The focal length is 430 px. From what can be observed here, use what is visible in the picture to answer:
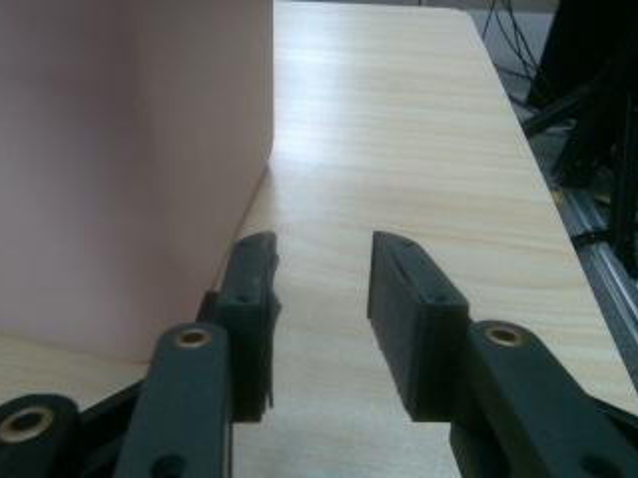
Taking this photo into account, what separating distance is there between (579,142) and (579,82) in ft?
0.54

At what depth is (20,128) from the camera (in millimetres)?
71

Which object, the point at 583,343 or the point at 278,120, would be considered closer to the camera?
the point at 583,343

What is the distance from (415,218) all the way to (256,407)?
149 mm

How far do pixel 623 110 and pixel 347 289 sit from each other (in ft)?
3.94

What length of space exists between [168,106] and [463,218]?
0.523ft

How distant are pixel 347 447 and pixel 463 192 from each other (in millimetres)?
141

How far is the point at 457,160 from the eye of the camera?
0.798ft

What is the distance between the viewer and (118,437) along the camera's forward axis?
0.06 metres

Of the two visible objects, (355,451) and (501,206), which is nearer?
(355,451)

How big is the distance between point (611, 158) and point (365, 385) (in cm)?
132.9

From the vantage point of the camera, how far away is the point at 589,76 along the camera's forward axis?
46.38 inches

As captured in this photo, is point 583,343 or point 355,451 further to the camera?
point 583,343

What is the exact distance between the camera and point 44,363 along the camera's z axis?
14.2 centimetres

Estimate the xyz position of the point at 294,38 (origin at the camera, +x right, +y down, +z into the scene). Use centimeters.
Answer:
(-2.2, -17.0, 36.7)

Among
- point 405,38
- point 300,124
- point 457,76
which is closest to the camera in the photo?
point 300,124

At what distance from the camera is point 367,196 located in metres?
0.22

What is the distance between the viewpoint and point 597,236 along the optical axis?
1.08m

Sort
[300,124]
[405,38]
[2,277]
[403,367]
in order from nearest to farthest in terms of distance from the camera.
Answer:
[403,367]
[2,277]
[300,124]
[405,38]

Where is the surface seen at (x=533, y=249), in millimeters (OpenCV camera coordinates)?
(92, 5, 196)

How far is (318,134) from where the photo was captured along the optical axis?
257 millimetres

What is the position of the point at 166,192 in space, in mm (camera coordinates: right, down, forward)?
(-38, -12, 105)

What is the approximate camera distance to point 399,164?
9.36 inches
